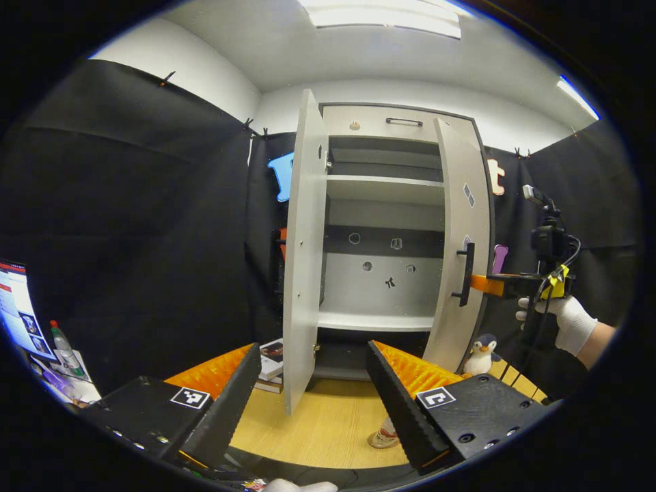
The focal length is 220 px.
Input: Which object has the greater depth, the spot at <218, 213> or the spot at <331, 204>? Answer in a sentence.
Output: The farther one is the spot at <218, 213>.
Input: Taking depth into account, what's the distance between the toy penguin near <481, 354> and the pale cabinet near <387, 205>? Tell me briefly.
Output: Looks like 749mm.
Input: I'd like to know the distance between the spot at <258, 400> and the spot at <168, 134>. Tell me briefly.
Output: roughly 1164mm
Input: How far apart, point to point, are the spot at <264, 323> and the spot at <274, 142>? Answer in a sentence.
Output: It comes to 1255mm.
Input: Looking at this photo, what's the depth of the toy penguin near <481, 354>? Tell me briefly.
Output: 573mm from the camera.
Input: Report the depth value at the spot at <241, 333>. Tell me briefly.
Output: Roughly 1174mm.
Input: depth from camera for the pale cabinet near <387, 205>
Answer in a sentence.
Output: That's 783mm.
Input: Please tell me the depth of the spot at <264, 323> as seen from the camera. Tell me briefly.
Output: Roughly 1254mm.
